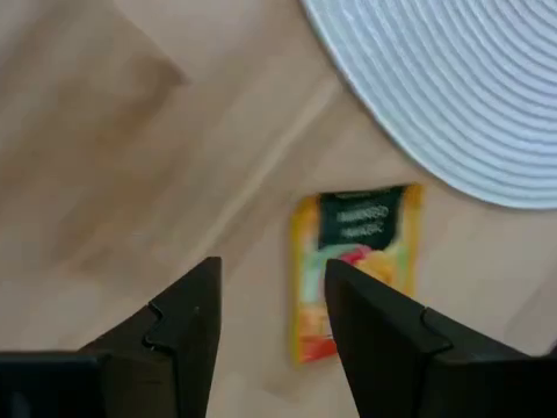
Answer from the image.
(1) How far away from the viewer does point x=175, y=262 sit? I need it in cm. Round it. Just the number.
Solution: 13
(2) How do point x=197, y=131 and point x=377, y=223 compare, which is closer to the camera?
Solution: point x=197, y=131
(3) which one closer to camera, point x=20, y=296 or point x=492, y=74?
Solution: point x=20, y=296
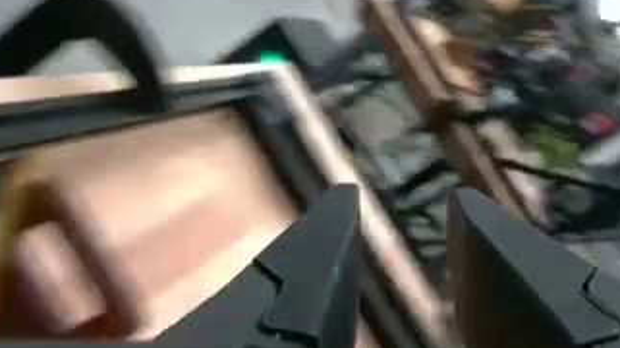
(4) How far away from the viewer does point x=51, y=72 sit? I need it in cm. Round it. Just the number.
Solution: 40
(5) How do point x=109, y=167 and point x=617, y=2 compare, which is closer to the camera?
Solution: point x=109, y=167
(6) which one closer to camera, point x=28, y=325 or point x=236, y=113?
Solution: point x=28, y=325
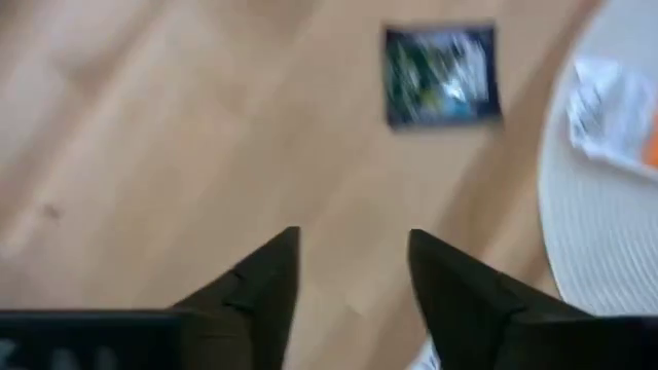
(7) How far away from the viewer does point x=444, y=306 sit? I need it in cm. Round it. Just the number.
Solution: 8
